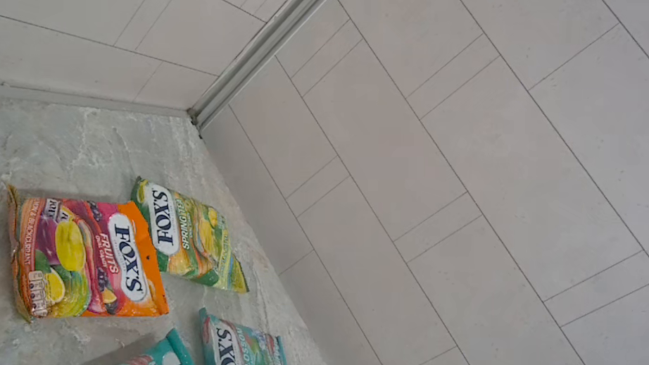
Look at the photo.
Which way should a virtual pan shift the view, right or left, so that the bag at (84, 259) drifts toward the edge?
right
In a vertically flipped version of this photo, is the bag at (84, 259) on the left or right?
left
